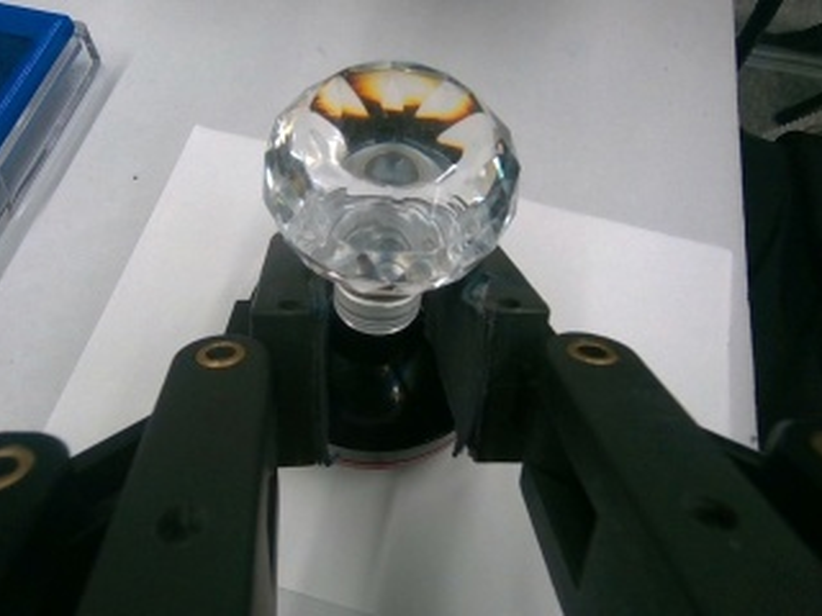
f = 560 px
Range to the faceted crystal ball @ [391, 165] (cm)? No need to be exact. 8 cm
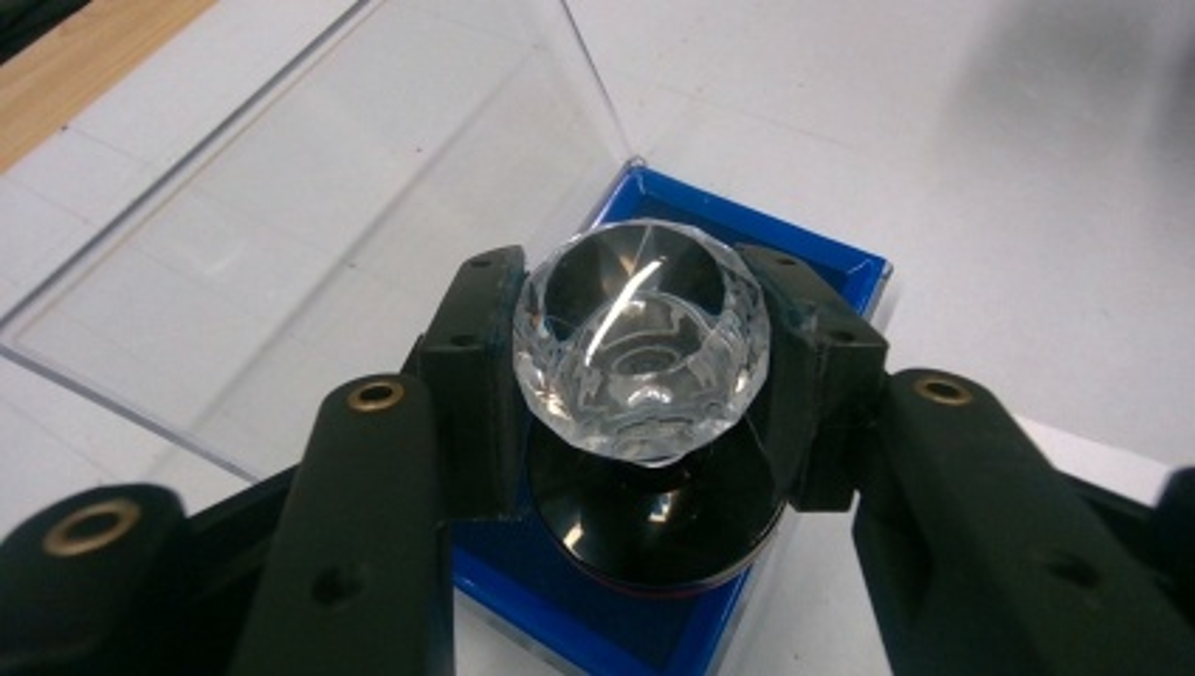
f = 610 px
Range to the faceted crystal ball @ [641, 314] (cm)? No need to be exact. 10 cm
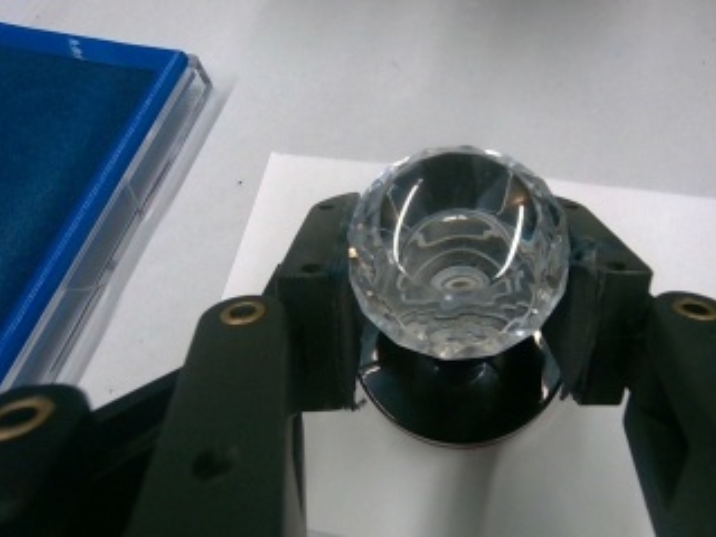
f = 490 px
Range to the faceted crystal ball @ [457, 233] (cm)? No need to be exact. 10 cm
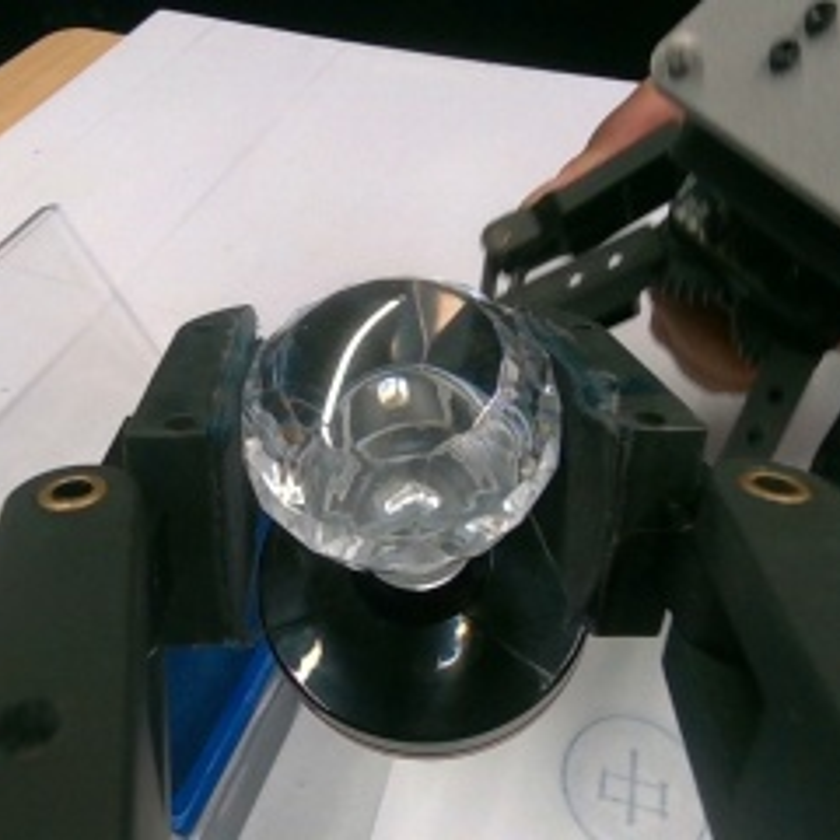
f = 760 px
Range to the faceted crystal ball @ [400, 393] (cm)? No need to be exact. 9 cm
